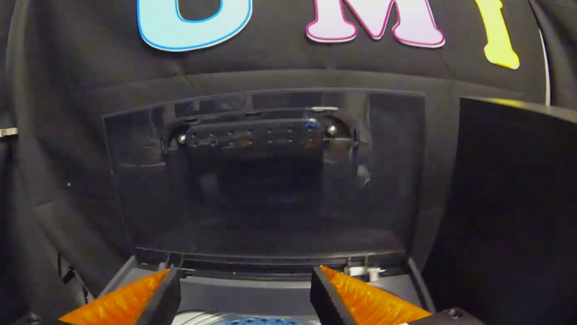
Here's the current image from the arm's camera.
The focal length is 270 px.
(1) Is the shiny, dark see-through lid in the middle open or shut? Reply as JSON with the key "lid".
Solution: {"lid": "open"}
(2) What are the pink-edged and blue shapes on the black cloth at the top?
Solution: Large decorative letters
(3) What's the length of the vector from pixel 81,23 to the dark grey top-loading washing machine at 253,290?
Solution: around 0.840 m
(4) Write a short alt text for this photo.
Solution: A gripper with orange-lined fingers faces a grey appliance in front of a black cloth hung with colourful letters.
